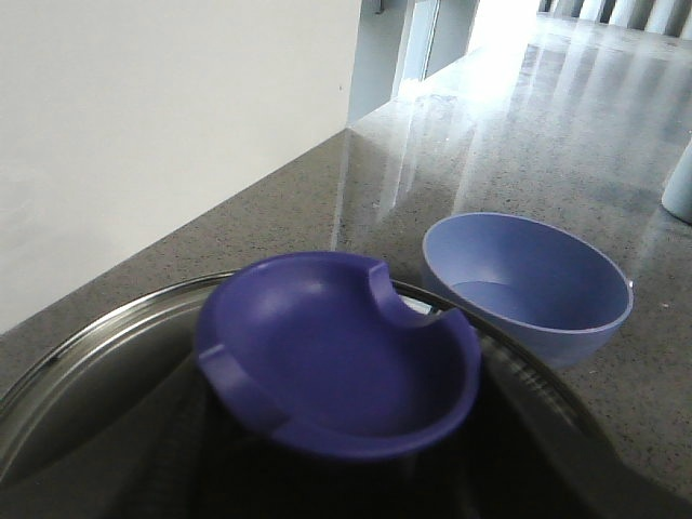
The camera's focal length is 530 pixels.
Input: How far away does the spot at (429, 281) sit from the point where this was shot?
A) 0.206 meters B) 0.706 meters C) 0.381 meters
Output: C) 0.381 meters
Input: How far away does the spot at (412, 423) sit from the point where this was shot?
A) 0.099 meters B) 0.057 meters
Output: A) 0.099 meters
Input: How far away does the spot at (104, 180) sit from the point where this was shot?
A) 0.089 meters B) 0.183 meters C) 0.379 meters
Output: C) 0.379 meters
